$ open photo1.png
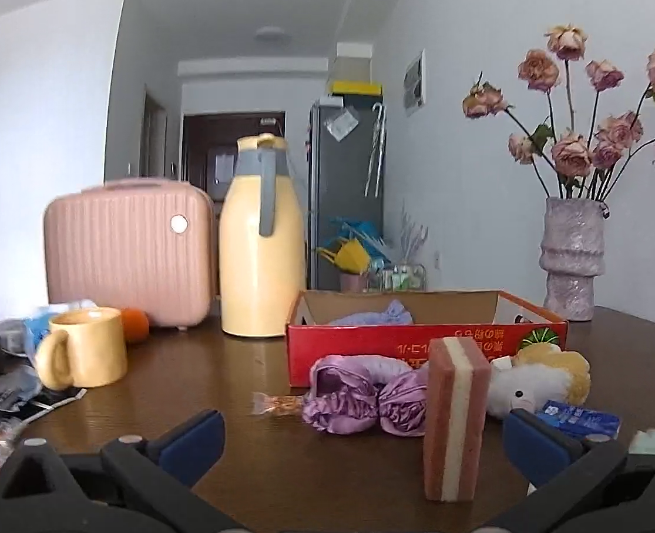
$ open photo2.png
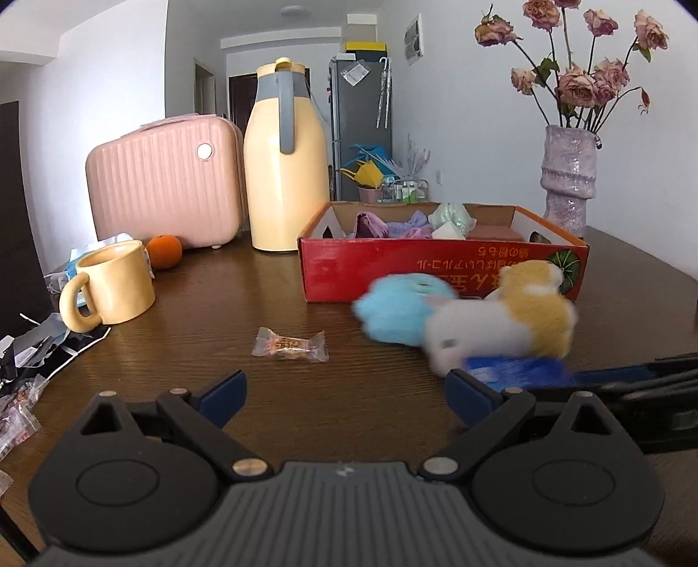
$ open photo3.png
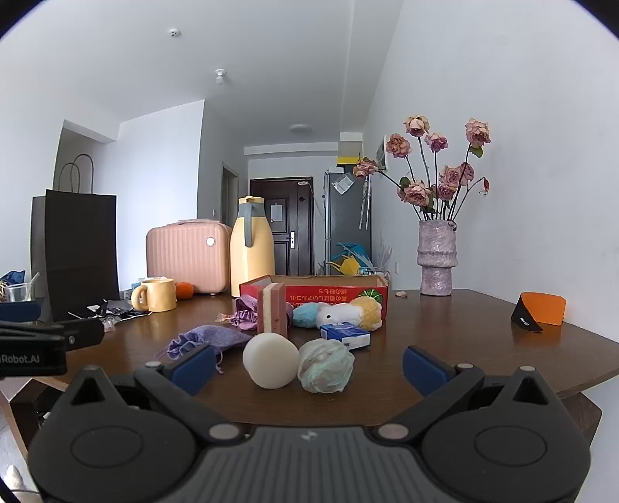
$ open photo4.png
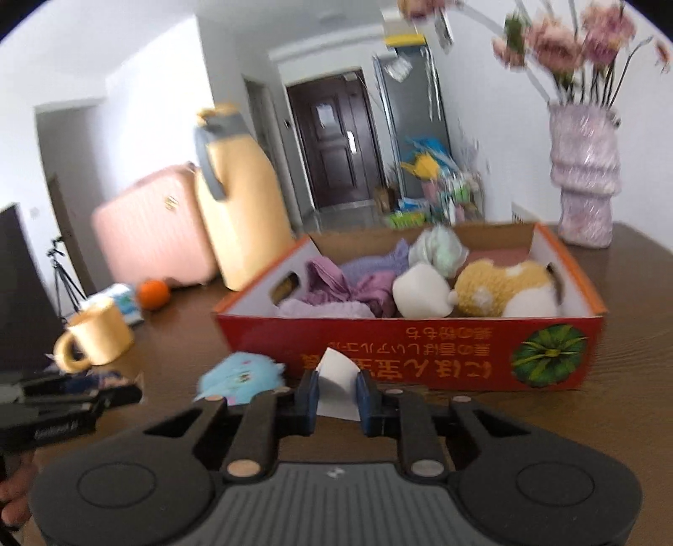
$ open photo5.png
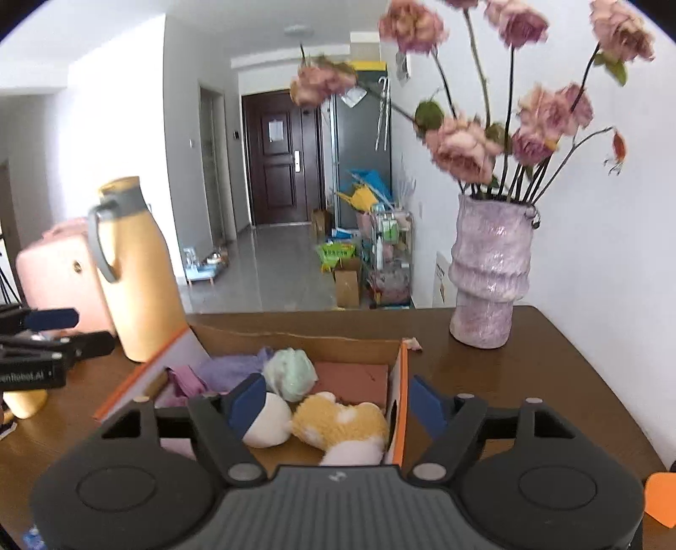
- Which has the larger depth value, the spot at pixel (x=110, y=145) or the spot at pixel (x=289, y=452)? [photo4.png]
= spot at pixel (x=110, y=145)
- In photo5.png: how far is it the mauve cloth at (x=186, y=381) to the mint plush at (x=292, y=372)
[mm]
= 130
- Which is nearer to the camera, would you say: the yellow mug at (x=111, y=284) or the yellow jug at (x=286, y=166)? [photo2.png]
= yellow mug
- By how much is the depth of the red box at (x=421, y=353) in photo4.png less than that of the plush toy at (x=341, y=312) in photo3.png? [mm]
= 279
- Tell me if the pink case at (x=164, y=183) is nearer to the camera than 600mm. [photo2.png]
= yes
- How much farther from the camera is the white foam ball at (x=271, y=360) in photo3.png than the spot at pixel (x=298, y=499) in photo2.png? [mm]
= 244
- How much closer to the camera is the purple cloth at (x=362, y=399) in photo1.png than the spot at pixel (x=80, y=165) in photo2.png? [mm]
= 1701
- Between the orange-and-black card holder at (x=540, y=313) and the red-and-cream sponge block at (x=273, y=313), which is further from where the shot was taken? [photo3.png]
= orange-and-black card holder
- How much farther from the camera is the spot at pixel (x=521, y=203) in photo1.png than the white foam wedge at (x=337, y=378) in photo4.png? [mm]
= 1211
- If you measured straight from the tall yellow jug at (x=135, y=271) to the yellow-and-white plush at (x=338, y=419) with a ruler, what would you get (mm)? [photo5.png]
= 371
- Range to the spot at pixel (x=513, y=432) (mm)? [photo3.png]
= 46
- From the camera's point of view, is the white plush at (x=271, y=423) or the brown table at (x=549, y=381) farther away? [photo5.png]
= brown table
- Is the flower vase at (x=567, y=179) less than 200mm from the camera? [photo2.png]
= no
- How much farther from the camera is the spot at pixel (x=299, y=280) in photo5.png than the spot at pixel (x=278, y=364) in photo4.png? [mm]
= 2496
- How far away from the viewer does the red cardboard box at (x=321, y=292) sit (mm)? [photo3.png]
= 602
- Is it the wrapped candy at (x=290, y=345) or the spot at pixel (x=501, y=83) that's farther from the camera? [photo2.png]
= spot at pixel (x=501, y=83)
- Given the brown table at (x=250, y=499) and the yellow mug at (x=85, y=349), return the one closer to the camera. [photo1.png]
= brown table
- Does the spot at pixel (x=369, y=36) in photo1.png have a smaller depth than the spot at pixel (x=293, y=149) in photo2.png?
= no
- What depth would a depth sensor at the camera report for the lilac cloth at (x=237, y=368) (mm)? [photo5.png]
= 396
